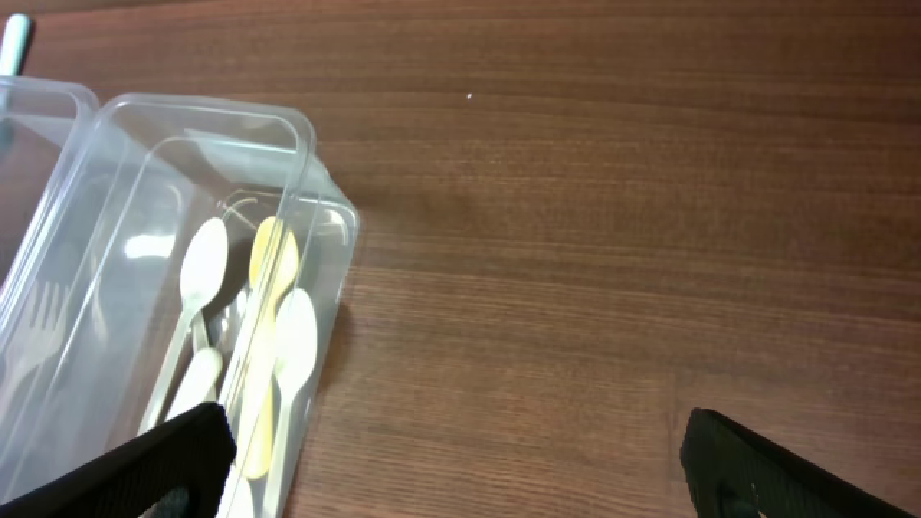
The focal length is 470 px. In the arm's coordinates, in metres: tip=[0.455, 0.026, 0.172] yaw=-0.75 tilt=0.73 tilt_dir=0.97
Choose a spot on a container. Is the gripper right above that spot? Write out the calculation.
Container: at (183, 160)
Where the gripper would land: (499, 410)
Error right in the image ≈ -0.196 m
Error up in the image ≈ 0.150 m
Image right, in the arm's axes = (cos(yaw), sin(yaw)) = (cos(-0.75), sin(-0.75)) = (0.732, -0.682)
Image up, in the arm's axes = (-sin(yaw), cos(yaw)) = (0.682, 0.732)
Move = error right × image right + error up × image up = -0.196 × (0.732, -0.682) + 0.150 × (0.682, 0.732) = (-0.041, 0.243) m
Target = tip + move = (0.455, 0.026) + (-0.041, 0.243) = (0.414, 0.269) m
Length of the move = √((-0.041)² + 0.243²) = 0.246 m
Lined up (within 0.02 m)? 0.246 ≥ 0.02, so no
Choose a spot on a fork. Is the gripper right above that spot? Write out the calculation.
Fork: at (36, 340)
Where the gripper would land: (499, 410)
Error right in the image ≈ -0.245 m
Error up in the image ≈ 0.034 m
Image right, in the arm's axes = (cos(yaw), sin(yaw)) = (cos(-0.75), sin(-0.75)) = (0.732, -0.682)
Image up, in the arm's axes = (-sin(yaw), cos(yaw)) = (0.682, 0.732)
Move = error right × image right + error up × image up = -0.245 × (0.732, -0.682) + 0.034 × (0.682, 0.732) = (-0.156, 0.192) m
Target = tip + move = (0.455, 0.026) + (-0.156, 0.192) = (0.299, 0.218) m
Length of the move = √((-0.156)² + 0.192²) = 0.247 m
Lined up (within 0.02 m)? 0.247 ≥ 0.02, so no
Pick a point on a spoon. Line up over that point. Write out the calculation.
Spoon: at (206, 253)
Where the gripper would land: (499, 410)
Error right in the image ≈ -0.189 m
Error up in the image ≈ 0.096 m
Image right, in the arm's axes = (cos(yaw), sin(yaw)) = (cos(-0.75), sin(-0.75)) = (0.732, -0.682)
Image up, in the arm's axes = (-sin(yaw), cos(yaw)) = (0.682, 0.732)
Move = error right × image right + error up × image up = -0.189 × (0.732, -0.682) + 0.096 × (0.682, 0.732) = (-0.073, 0.199) m
Target = tip + move = (0.455, 0.026) + (-0.073, 0.199) = (0.382, 0.225) m
Length of the move = √((-0.073)² + 0.199²) = 0.212 m
Lined up before the move (within 0.02 m)? 0.212 ≥ 0.02, so no
